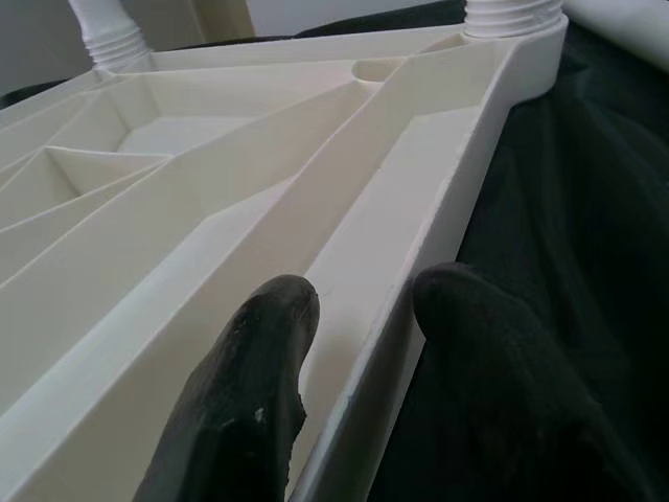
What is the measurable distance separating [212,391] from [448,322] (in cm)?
4.5

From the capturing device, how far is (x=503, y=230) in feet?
0.55

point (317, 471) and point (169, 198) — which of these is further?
point (169, 198)

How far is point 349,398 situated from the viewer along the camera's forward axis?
8.2cm

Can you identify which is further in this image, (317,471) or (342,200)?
(342,200)

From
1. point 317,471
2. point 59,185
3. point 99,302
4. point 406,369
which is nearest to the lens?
point 317,471

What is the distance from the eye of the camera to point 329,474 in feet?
0.24

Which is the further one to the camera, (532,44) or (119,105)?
(119,105)

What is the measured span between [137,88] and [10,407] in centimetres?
27.0

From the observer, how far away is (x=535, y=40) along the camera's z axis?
212mm

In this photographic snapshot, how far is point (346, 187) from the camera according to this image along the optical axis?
18.9 cm

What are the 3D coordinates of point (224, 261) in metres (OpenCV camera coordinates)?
(-0.035, 0.005, 0.134)

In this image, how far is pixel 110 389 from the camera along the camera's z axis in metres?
0.10

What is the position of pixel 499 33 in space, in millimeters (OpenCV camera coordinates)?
(86, -109, 216)

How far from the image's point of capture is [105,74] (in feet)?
1.12

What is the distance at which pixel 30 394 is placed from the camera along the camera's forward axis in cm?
13.7

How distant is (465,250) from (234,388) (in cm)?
12.3

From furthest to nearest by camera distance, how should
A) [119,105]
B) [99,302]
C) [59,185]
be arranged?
1. [119,105]
2. [59,185]
3. [99,302]

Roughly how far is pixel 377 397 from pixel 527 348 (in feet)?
0.13

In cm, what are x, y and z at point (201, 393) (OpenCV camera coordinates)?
(-2.0, 2.2, 6.2)

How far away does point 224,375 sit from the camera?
2.47 inches

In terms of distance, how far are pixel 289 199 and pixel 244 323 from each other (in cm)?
9.5
